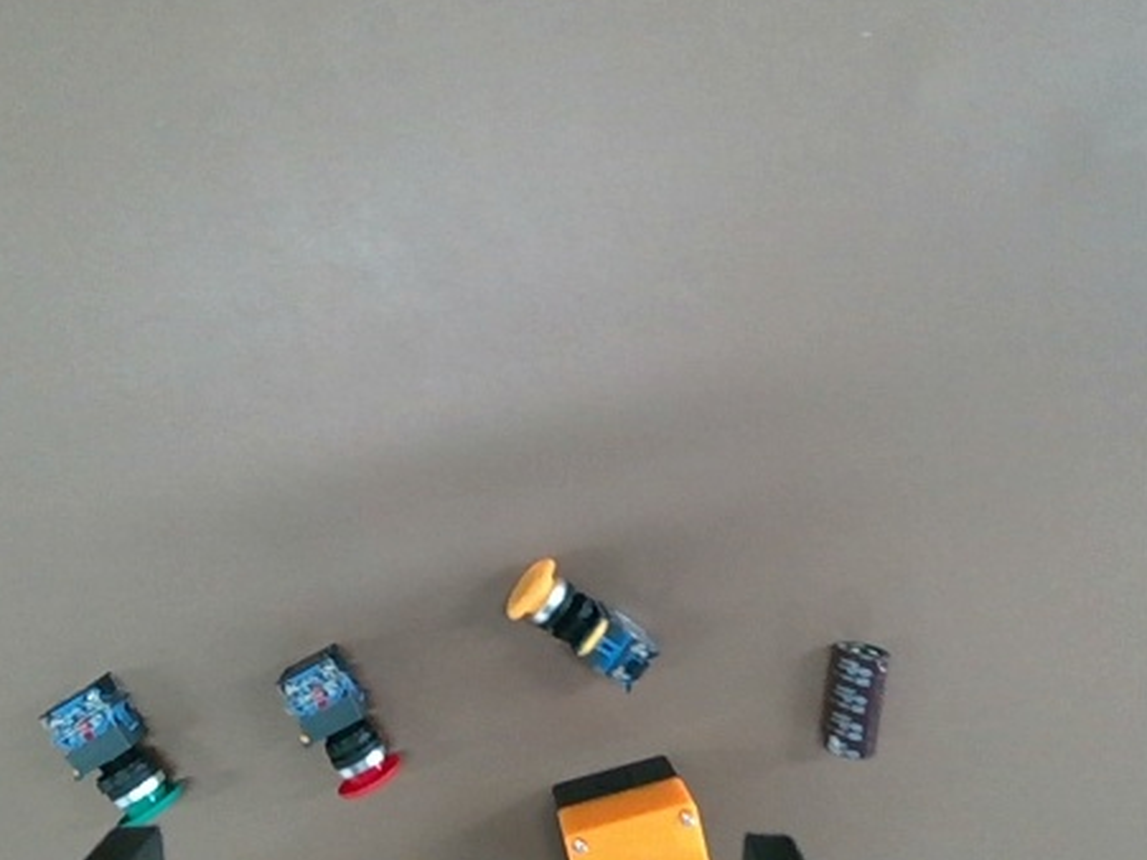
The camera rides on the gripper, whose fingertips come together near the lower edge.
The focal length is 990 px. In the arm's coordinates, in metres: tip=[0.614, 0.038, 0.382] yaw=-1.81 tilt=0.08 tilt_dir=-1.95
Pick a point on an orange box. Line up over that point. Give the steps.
Orange box: at (631, 820)
Spot straight below the gripper: (448, 521)
Offset right in the picture ≈ 0.092 m
Offset up in the picture ≈ -0.154 m
Picture right, in the arm's axes = (cos(yaw), sin(yaw)) = (cos(-1.81), sin(-1.81)) = (-0.237, -0.972)
Picture up, in the arm's axes = (-sin(yaw), cos(yaw)) = (0.972, -0.237)
Move = offset right × picture right + offset up × picture up = 0.092 × (-0.237, -0.972) + (-0.154) × (0.972, -0.237) = (-0.171, -0.053) m
New position = tip + move = (0.614, 0.038) + (-0.171, -0.053) = (0.443, -0.015) m
Length of the move = √((-0.171)² + (-0.053)²) = 0.179 m
Lined up to begin with (within 0.02 m)? 0.179 ≥ 0.02, so no
